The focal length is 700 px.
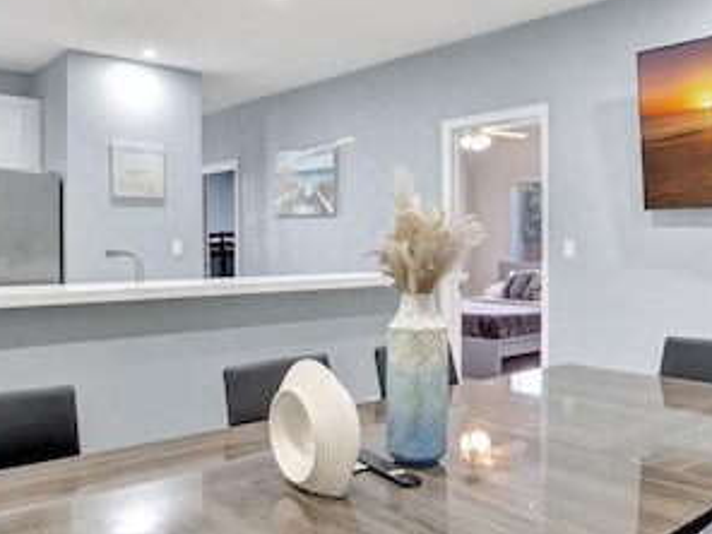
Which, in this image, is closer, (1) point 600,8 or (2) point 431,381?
(2) point 431,381

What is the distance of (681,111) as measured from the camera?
136 inches

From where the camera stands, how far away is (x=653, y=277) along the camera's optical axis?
3690 millimetres

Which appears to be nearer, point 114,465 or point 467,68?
point 114,465

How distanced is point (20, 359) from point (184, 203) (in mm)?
2938

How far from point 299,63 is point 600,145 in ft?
8.11

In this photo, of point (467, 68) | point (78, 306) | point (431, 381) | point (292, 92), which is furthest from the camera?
point (292, 92)

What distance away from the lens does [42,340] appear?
2508 mm

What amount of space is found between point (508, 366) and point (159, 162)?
3.45m

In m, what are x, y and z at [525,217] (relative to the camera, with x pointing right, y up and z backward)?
(2.04, 0.60, -8.15)

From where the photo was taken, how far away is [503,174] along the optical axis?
8.40m

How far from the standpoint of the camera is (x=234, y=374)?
206cm

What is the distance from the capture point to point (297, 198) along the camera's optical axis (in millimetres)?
6201

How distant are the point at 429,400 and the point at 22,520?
767 mm

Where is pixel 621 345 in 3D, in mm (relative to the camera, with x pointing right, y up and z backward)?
(1496, -433, -3826)

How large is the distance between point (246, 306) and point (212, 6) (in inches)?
74.0

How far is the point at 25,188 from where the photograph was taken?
4.66 metres

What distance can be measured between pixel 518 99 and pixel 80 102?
117 inches

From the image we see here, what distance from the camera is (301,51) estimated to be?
4970 mm

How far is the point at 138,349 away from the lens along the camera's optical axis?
275cm

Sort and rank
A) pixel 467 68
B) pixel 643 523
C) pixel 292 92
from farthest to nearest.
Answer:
pixel 292 92 > pixel 467 68 > pixel 643 523

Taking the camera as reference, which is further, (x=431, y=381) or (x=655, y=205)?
(x=655, y=205)

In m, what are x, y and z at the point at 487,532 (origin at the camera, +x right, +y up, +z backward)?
(0.22, -0.44, -1.16)
